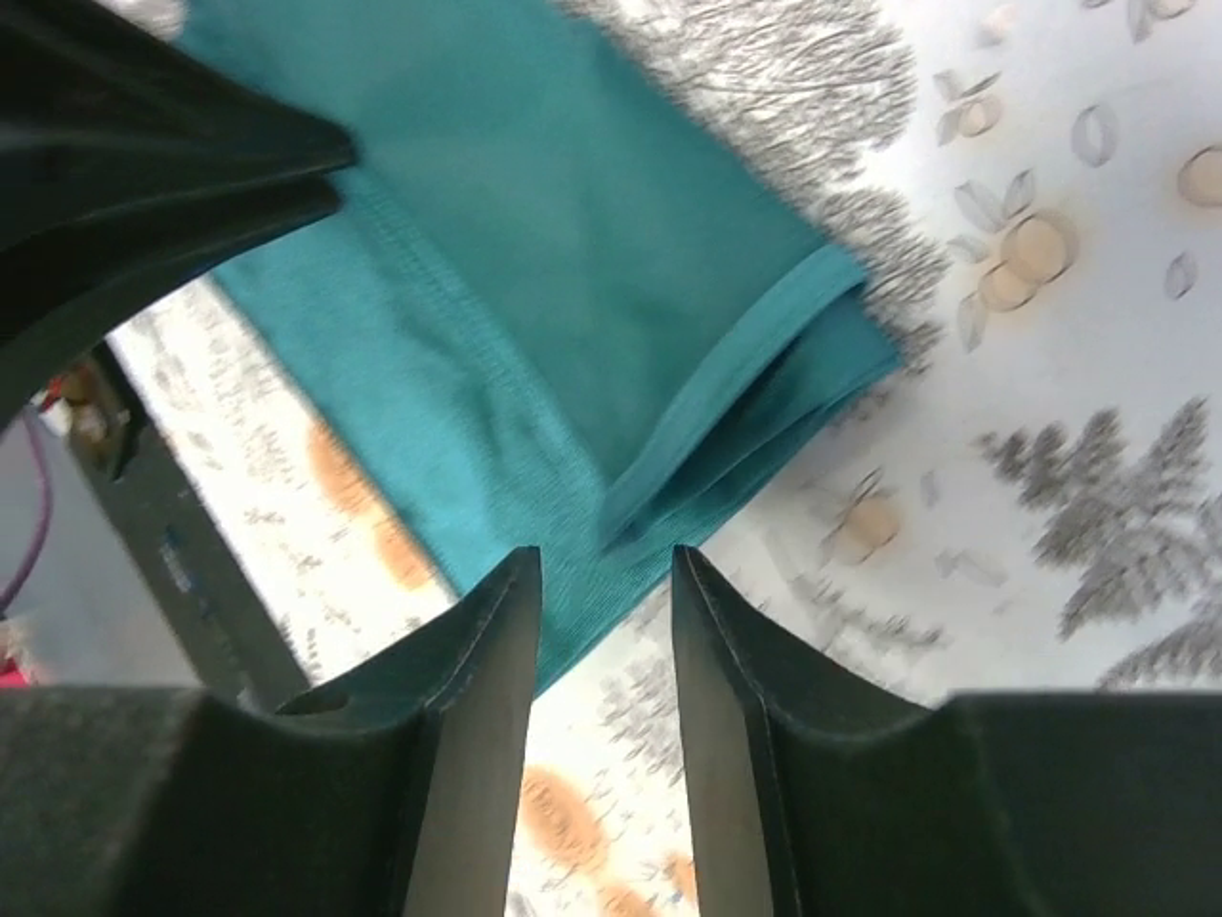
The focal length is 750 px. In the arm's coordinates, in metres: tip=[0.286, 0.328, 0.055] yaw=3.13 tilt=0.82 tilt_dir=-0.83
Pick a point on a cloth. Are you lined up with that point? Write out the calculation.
Cloth: at (545, 237)
Spot straight below the gripper: (683, 518)
Gap right in the image: about -0.043 m
Gap up in the image: about 0.061 m
Image right, in the arm's axes = (cos(yaw), sin(yaw)) = (cos(3.13), sin(3.13)) = (-1.000, 0.012)
Image up, in the arm's axes = (-sin(yaw), cos(yaw)) = (-0.012, -1.000)
Move = gap right * image right + gap up * image up = -0.043 * (-1.000, 0.012) + 0.061 * (-0.012, -1.000) = (0.042, -0.062) m
Target = tip + move = (0.286, 0.328) + (0.042, -0.062) = (0.328, 0.266) m
Length of the move = sqrt(0.042^2 + (-0.062)^2) = 0.075 m
Lined up (within 0.02 m)? 0.075 >= 0.02, so no
